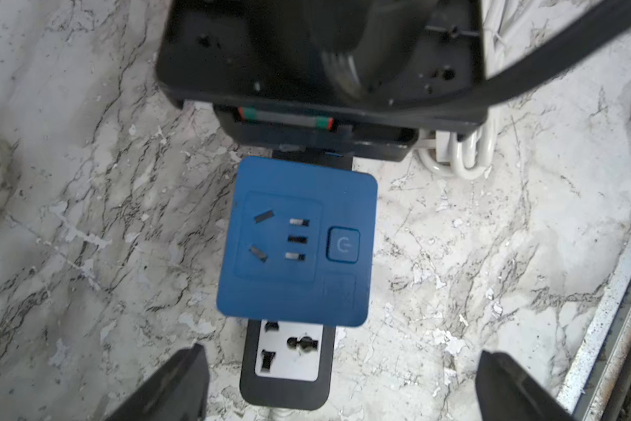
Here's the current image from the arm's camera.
Distance from the jaw tips to the blue cube socket along the approach axis? Give it in centimetres. No need to be exact.

5cm

Does reaching the blue cube socket mean moving the hand left or right?

left

